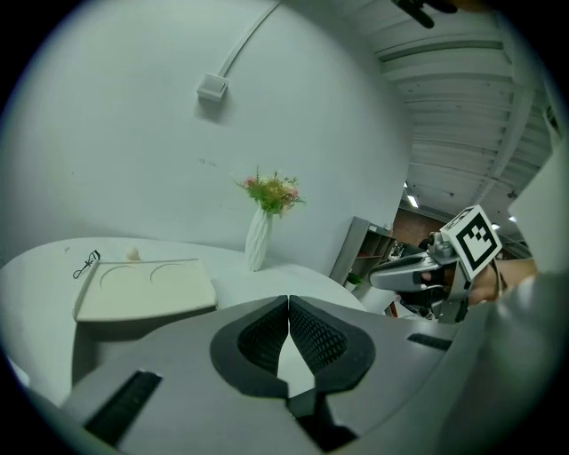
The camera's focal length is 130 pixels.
Who's farther from the camera here, the point at 170,290 or the point at 351,283?
The point at 351,283
Please tell me whether the point at 404,193 or the point at 317,253 is farther from the camera.
The point at 404,193
At what distance from the camera does the point at 372,137 appear? Give it in cm.
76.2 cm
what is distance of the point at 314,293 to the camera
Give it in cm.
42.0 cm
Camera distance of the point at 404,158? Give it in cm.
114.0 cm
need distance the point at 351,283 to the point at 314,293
Give it in cm.
83.1 cm
